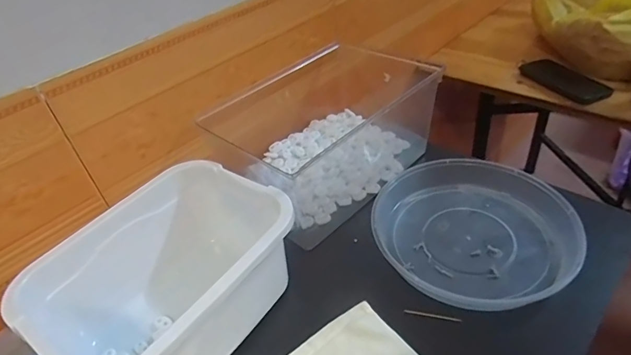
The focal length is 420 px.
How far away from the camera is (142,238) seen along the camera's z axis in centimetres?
50.7

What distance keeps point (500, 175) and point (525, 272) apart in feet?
0.49

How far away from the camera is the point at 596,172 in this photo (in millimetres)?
1725

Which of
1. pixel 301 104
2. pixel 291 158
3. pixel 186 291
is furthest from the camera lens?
pixel 301 104

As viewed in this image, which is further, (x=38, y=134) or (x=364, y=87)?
(x=364, y=87)

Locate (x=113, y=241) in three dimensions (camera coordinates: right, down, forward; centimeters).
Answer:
(-23.1, 7.4, 47.8)

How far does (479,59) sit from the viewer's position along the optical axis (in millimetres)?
927

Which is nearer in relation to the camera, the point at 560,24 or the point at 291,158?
the point at 291,158

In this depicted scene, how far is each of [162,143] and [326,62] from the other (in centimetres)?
31.8

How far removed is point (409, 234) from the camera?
53.9 cm

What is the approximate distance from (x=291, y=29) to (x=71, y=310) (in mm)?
484

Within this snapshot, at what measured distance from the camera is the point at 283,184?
0.61 m

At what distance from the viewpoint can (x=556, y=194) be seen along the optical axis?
53.1 centimetres

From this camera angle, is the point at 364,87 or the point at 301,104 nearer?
the point at 301,104

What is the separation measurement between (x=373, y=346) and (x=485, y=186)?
0.29 metres

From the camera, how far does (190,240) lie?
1.786ft

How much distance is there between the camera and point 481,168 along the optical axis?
1.931 ft

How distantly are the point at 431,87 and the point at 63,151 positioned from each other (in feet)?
1.61

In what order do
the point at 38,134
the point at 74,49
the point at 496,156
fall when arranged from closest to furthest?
the point at 38,134
the point at 74,49
the point at 496,156

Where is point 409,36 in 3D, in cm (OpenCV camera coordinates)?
(26.4, -39.6, 117.2)

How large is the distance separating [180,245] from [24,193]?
180mm

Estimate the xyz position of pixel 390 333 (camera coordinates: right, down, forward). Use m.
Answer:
(0.079, 0.164, 0.437)

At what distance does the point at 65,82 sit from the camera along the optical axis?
0.45 meters
